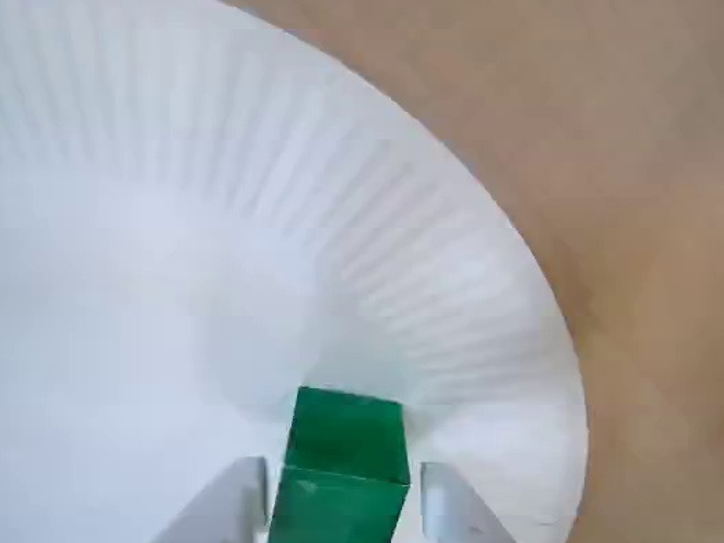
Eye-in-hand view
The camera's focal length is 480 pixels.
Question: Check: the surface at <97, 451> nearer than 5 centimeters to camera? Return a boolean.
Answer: false

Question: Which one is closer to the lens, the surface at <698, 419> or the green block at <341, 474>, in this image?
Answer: the green block at <341, 474>

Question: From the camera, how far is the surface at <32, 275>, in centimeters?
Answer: 9.2 centimeters

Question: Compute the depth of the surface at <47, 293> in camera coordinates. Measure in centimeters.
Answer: 9.4 centimeters

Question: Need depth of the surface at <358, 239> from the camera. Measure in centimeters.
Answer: 9.8 centimeters

